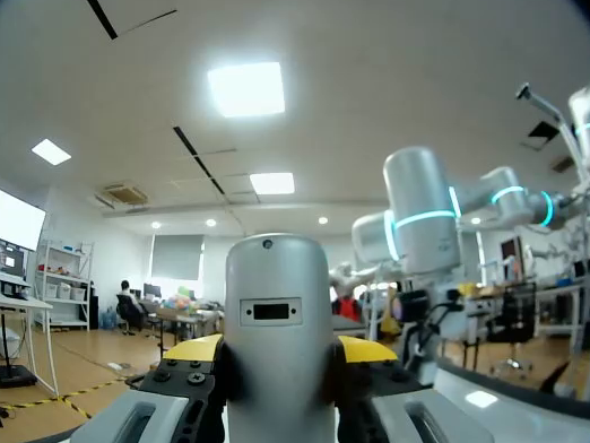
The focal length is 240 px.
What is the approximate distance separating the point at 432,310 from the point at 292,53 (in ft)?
6.368

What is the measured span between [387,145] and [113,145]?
133.52 inches

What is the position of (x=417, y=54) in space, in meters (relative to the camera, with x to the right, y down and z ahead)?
(1.014, -1.381, 1.420)

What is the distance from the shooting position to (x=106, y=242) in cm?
402.0

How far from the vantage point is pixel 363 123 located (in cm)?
235.0

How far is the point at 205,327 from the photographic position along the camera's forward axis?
10.861 ft

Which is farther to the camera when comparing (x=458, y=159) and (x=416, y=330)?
(x=458, y=159)

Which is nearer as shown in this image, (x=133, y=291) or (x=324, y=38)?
(x=324, y=38)

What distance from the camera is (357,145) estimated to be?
8.895 feet

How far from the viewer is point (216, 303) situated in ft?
14.926

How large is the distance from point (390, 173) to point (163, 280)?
5613 millimetres

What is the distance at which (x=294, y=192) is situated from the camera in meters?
3.938

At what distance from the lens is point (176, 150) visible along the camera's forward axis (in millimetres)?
2628

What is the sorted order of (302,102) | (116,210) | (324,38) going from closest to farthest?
(324,38) → (302,102) → (116,210)

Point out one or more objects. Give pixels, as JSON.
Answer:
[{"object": "probe", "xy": [277, 352]}]

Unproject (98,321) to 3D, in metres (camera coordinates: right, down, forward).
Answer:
(-4.014, 1.995, 3.358)

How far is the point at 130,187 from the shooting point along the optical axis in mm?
3308

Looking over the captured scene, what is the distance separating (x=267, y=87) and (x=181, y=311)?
2136 millimetres
